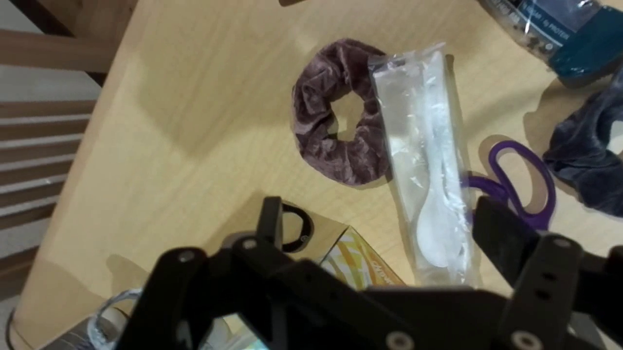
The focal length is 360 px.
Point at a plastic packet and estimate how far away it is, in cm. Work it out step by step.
Pixel: (410, 76)
Endpoints: (393, 175), (462, 163)
Size in the image = sqrt((462 - 393)**2 + (175 - 163)**2) = 70 px
Physical size ~ 5.0 cm
Distance from the camera = focal length * physical size / size in the image = 360 * 5.0 / 70 = 25.7 cm
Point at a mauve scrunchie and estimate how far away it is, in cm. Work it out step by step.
Pixel: (351, 162)
Endpoints: (337, 41), (342, 183)
Size in the image = sqrt((342 - 337)**2 + (183 - 41)**2) = 142 px
Physical size ~ 10.9 cm
Distance from the camera = focal length * physical size / size in the image = 360 * 10.9 / 142 = 27.6 cm
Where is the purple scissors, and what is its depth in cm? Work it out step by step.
Pixel: (500, 191)
Endpoints: (488, 160), (555, 204)
Size in the image = sqrt((555 - 488)**2 + (204 - 160)**2) = 80 px
Physical size ~ 5.5 cm
Distance from the camera = focal length * physical size / size in the image = 360 * 5.5 / 80 = 24.8 cm
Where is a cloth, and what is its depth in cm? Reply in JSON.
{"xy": [578, 158], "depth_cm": 22.7}
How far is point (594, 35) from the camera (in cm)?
21.2
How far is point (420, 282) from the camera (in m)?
0.294
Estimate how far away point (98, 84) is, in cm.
126.3
